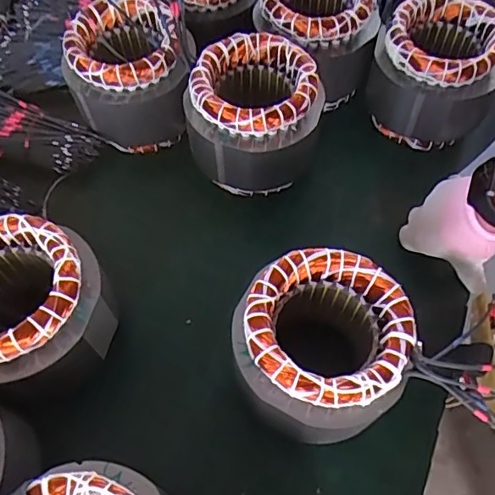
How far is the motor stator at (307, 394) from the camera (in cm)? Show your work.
Endpoints: (323, 247), (323, 444)
Physical size ≈ 17.2 cm
Size in the image = 444 - 247 = 197 px
Focal length ≈ 520 px
Depth = focal length × physical size / size in the image = 520 × 17.2 / 197 = 45.4 cm
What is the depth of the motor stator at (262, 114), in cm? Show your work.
Endpoints: (253, 33), (253, 195)
Physical size ≈ 18.2 cm
Size in the image = 195 - 33 = 162 px
Depth = focal length × physical size / size in the image = 520 × 18.2 / 162 = 58.4 cm
